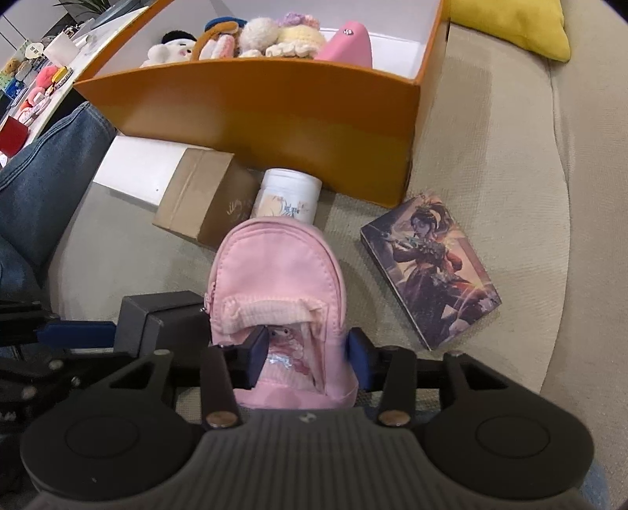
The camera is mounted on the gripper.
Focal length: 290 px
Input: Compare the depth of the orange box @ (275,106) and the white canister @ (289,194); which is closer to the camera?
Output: The orange box, I think.
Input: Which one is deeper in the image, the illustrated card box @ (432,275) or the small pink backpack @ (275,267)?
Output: It's the illustrated card box.
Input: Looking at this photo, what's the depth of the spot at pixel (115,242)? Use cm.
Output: I'd estimate 24.3 centimeters.
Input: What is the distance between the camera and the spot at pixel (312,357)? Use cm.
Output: The depth is 12.9 centimeters.
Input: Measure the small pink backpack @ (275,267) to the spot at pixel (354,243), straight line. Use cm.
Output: Just about 8.4 centimeters.
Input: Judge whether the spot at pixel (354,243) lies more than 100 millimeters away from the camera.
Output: yes
